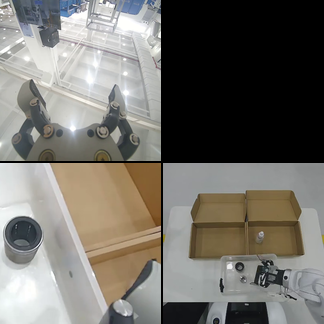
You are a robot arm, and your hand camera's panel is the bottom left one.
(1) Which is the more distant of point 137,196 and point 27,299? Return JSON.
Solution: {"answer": "point 137,196"}
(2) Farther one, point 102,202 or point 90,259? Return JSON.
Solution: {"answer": "point 102,202"}
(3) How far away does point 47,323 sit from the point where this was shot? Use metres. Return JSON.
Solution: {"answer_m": 0.259}
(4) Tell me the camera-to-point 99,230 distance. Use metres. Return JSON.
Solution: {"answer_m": 0.337}
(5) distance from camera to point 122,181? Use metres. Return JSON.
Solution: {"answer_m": 0.391}
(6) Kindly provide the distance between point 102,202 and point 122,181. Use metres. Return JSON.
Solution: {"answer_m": 0.072}
